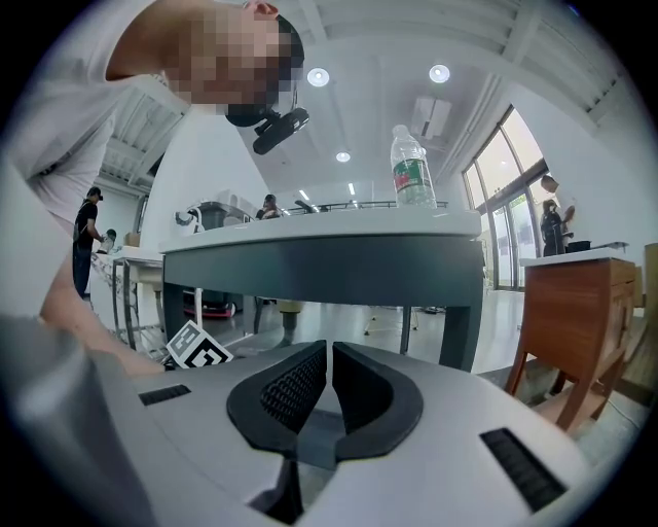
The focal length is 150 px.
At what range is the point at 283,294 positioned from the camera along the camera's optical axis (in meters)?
0.20

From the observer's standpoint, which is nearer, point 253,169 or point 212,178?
point 212,178

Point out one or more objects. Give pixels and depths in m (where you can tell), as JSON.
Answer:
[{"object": "water bottle", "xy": [411, 170]}, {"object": "worktop", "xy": [318, 256], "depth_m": 0.185}]

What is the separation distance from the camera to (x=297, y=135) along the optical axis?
4.16 m

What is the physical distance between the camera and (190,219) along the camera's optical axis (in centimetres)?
34.7

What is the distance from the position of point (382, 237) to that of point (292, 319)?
327 mm

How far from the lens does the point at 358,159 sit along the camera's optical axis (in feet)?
16.39

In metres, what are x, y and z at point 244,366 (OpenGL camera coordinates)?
(-0.044, -0.052, -0.065)

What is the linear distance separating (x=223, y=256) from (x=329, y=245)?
0.592 ft

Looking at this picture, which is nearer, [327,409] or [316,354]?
[316,354]

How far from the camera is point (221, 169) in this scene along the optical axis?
7.417 feet

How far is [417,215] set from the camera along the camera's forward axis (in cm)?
15.7

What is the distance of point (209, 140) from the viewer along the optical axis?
1.84m

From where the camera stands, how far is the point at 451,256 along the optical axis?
14.6 cm

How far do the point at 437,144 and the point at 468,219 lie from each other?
657.0 centimetres

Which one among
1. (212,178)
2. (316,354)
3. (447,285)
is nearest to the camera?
(316,354)

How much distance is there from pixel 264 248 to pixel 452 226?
0.778 feet

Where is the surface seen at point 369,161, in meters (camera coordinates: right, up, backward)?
(1.465, 3.871, -5.042)
